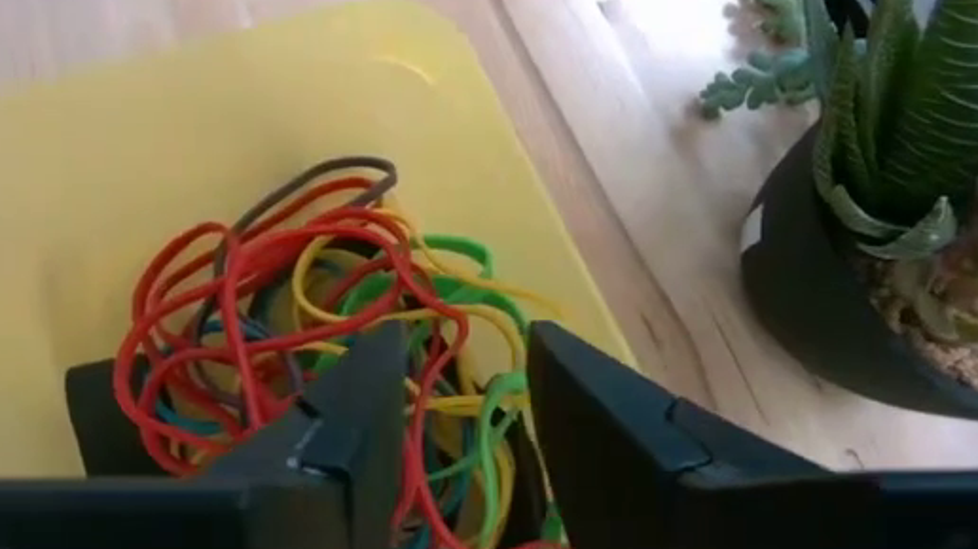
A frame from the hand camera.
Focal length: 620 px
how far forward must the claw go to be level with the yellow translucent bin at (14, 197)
74 mm
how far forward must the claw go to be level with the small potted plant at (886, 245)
36 mm
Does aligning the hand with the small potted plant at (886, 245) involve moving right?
Yes
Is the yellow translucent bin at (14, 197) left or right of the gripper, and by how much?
Left by 128 mm
